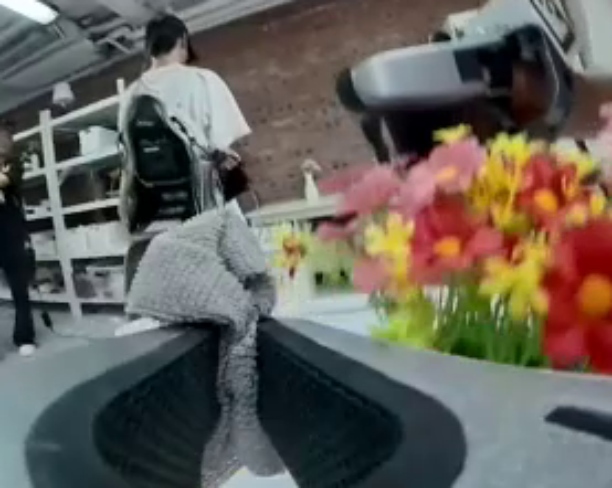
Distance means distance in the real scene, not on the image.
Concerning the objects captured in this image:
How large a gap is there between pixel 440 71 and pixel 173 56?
124.0 centimetres

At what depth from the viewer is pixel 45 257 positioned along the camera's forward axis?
2.73 meters

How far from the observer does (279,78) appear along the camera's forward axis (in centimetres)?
272.4

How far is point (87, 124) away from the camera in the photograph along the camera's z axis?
2.63 metres

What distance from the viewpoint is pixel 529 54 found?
178 millimetres

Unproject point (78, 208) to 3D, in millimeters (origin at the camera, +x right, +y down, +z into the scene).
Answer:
(-2085, -238, 2635)

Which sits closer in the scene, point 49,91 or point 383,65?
point 383,65

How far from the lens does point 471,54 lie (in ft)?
0.55

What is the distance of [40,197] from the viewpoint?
2.86 meters

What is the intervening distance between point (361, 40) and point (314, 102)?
694mm

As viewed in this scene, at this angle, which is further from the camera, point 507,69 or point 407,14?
point 407,14

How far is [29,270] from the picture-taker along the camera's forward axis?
77.85 inches

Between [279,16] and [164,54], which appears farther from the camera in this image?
[279,16]

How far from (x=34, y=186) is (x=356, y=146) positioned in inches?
133.36

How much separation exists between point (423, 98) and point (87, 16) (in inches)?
145.43

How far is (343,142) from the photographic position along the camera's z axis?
2.81m

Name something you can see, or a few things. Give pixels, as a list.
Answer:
- cloth [215,296]

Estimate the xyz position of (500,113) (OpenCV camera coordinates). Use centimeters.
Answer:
(12.8, -7.6, 19.6)
